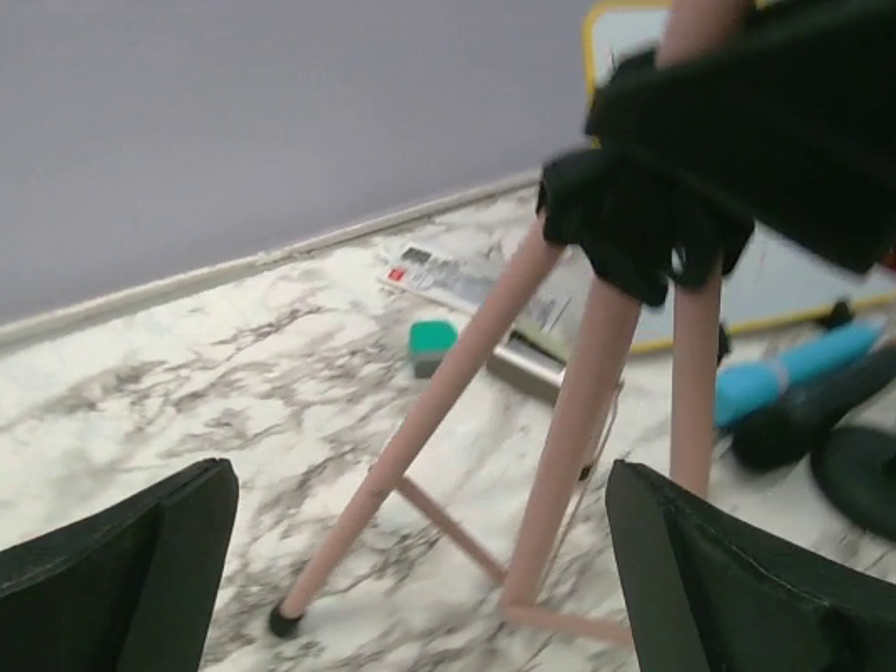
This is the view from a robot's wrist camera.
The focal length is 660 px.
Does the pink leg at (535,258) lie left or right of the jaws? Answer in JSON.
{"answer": "right"}
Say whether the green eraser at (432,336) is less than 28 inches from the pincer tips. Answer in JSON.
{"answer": true}
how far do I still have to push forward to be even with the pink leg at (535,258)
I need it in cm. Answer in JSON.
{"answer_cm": 8.3}
